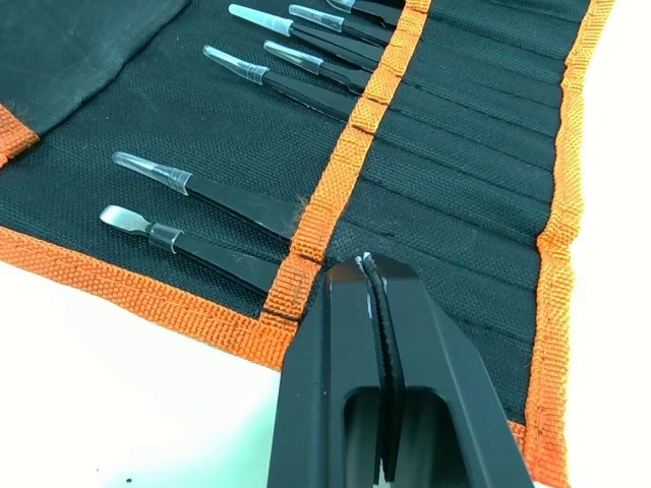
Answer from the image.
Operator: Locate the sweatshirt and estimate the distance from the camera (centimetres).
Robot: not in the image
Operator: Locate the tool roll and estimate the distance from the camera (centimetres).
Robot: (x=478, y=122), 13.2 centimetres
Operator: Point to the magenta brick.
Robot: magenta brick not visible
